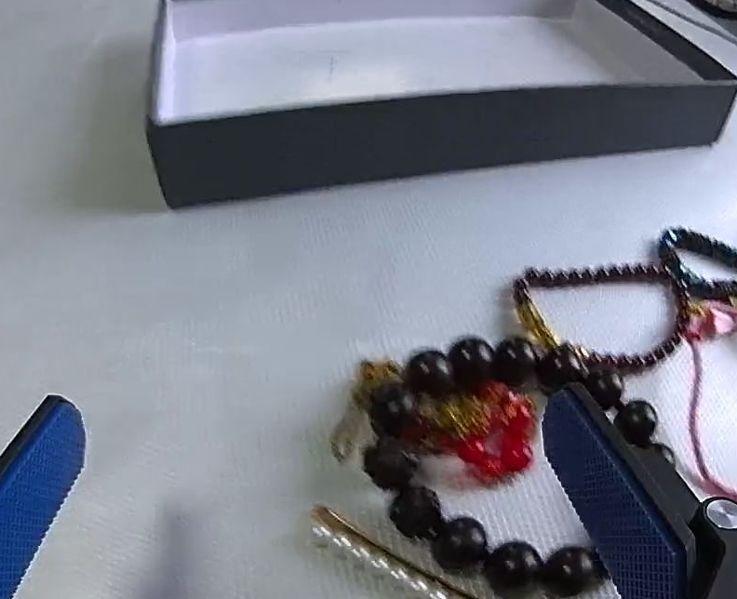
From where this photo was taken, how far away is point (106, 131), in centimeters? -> 25.2
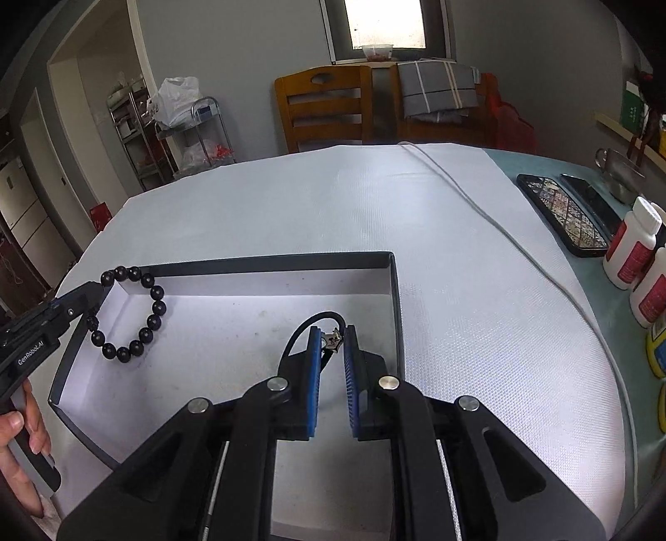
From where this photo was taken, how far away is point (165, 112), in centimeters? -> 74.0
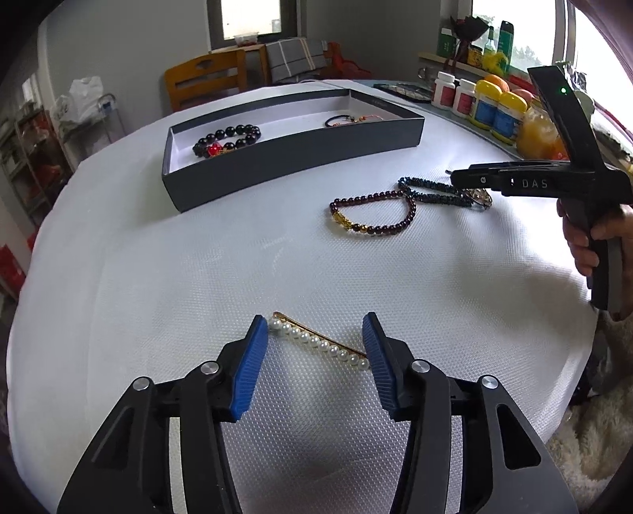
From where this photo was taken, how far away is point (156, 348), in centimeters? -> 11.7
